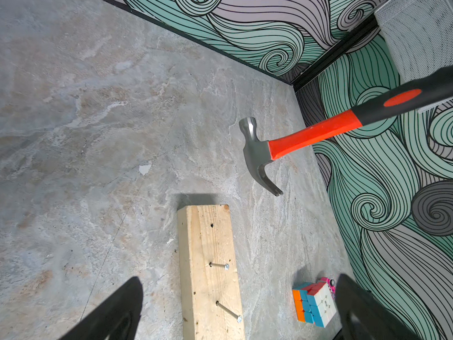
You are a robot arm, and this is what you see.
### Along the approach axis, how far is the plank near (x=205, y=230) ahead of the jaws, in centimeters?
15.7 cm

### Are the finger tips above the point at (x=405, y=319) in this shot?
Yes

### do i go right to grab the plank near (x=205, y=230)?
No

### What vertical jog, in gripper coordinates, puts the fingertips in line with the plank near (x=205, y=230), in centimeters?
11.3 cm down

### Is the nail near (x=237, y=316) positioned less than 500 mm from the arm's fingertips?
Yes

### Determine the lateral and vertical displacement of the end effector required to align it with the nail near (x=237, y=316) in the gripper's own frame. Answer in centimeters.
0.1 cm left and 19.0 cm down

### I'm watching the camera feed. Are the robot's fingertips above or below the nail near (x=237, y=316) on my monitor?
Above

